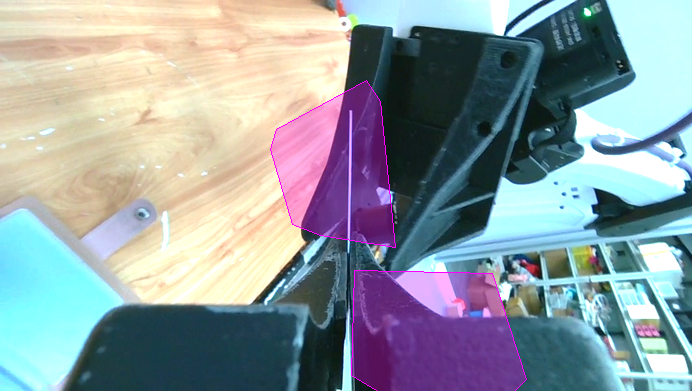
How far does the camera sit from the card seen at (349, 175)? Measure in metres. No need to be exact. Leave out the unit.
0.18

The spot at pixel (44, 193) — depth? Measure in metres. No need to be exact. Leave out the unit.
0.23

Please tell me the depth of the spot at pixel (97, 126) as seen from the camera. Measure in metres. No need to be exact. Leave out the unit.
0.27

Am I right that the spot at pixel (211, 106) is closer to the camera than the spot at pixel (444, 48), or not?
No

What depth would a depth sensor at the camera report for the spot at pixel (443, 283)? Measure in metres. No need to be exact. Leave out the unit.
0.92

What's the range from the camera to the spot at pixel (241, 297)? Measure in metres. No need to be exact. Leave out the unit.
0.35

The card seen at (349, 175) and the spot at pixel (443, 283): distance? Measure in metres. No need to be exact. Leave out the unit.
0.81

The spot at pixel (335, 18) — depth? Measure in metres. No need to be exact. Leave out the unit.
0.68

